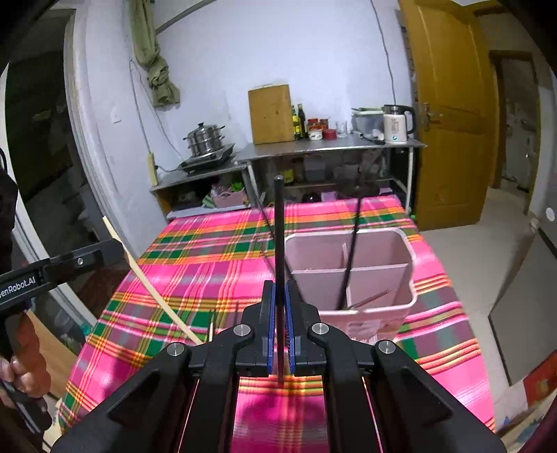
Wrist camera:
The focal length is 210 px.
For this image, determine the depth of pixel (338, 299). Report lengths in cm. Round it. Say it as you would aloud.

Twenty-five centimetres

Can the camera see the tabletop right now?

Yes

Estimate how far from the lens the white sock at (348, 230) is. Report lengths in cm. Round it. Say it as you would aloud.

Can't see any white sock

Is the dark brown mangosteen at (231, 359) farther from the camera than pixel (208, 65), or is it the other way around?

No dark brown mangosteen visible

